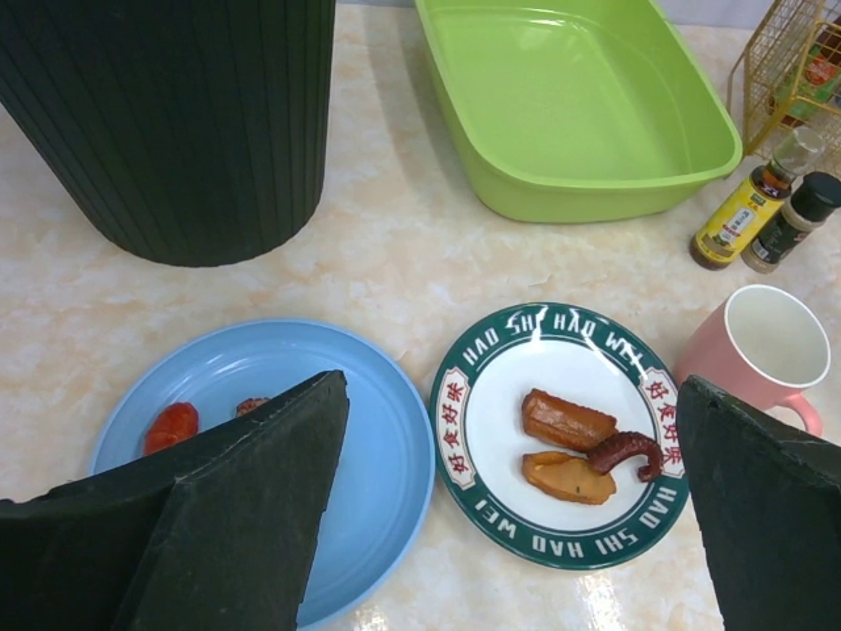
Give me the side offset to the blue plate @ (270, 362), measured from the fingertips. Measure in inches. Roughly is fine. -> 6 in left
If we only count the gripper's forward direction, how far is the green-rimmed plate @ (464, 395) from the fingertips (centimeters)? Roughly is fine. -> approximately 14 cm
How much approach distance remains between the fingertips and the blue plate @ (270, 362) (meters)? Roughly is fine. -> approximately 0.15 m
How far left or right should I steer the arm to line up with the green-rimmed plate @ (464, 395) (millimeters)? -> 31 mm left
